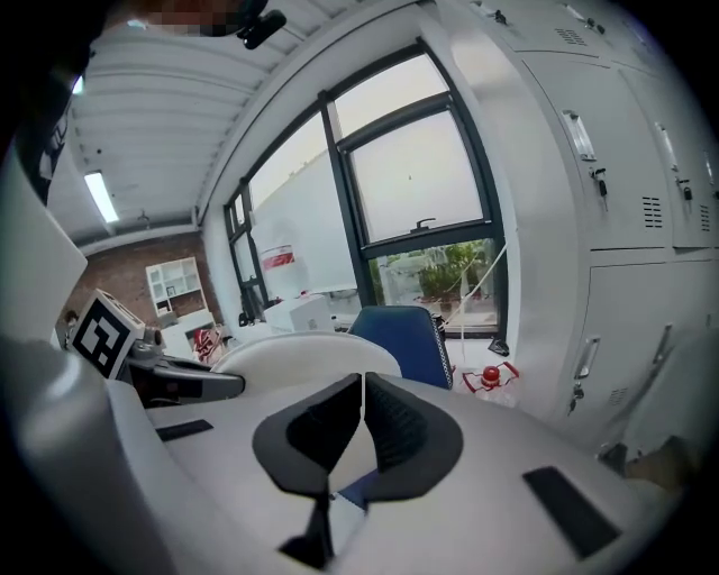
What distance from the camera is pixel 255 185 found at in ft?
6.409

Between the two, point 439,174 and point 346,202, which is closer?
point 439,174

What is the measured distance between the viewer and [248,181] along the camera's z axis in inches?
79.57

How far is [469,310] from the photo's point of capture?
106.2 cm

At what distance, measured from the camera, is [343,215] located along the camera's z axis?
4.015 ft

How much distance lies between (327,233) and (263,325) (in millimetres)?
1914

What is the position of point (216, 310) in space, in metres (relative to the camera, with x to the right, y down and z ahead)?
(-3.134, 0.515, 2.954)

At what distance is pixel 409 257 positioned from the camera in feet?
3.843

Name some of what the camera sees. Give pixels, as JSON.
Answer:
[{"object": "cushion", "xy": [302, 353]}]

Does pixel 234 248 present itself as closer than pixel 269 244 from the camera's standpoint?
No

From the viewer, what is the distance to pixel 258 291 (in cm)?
250.8

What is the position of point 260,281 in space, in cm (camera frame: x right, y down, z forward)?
(-150.9, -7.6, 227.5)

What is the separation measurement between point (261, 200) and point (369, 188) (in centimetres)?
167.5

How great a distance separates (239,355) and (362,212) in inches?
48.93

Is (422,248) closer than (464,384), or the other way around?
(464,384)

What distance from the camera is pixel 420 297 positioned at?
121.3 cm

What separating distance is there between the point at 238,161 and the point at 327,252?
1877 mm

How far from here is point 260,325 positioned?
247.7 centimetres
